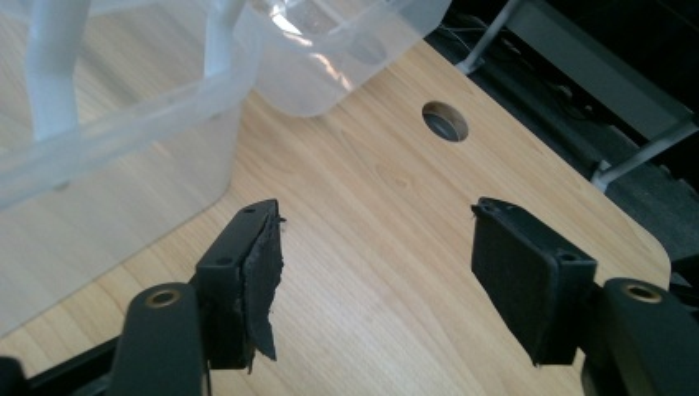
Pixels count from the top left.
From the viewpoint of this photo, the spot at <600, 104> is 1.7 m away.
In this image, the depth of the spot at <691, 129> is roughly 1.2 m.
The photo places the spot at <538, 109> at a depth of 1.7 m.
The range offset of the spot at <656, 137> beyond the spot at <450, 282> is 1.1 m.
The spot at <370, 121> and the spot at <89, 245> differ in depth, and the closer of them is the spot at <89, 245>.
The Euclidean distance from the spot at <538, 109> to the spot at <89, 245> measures 1.9 m.
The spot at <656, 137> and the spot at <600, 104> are 0.5 m apart.
